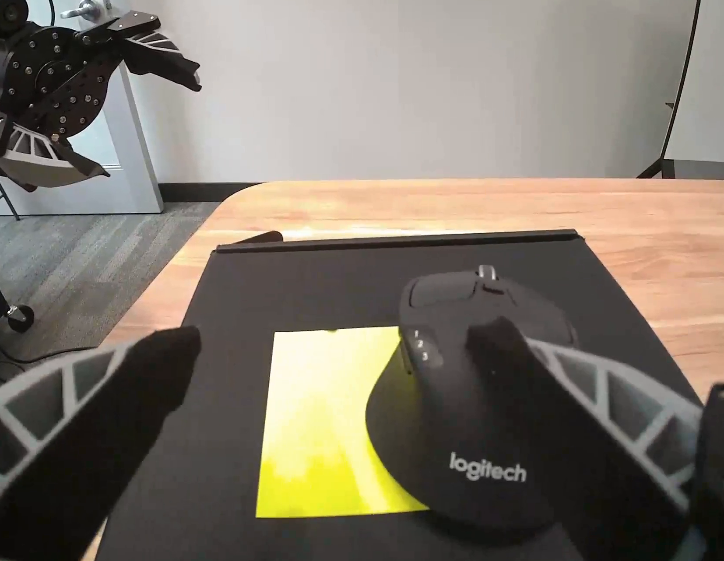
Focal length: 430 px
Checking the surface at (x=605, y=451) against the yellow note located at (x=318, y=426), the farther from the camera turns out to be the yellow note located at (x=318, y=426).
Looking through the camera, the surface at (x=170, y=317) is about 0.41m away.
In terms of distance to the camera, between the surface at (x=7, y=369) and the surface at (x=75, y=232) the larger belongs to the surface at (x=75, y=232).
A string stretched from the surface at (x=441, y=1) to the yellow note located at (x=318, y=426) would measure 1.77m.
The surface at (x=37, y=345) and the surface at (x=341, y=157) differ in depth, and the closer of them is the surface at (x=37, y=345).
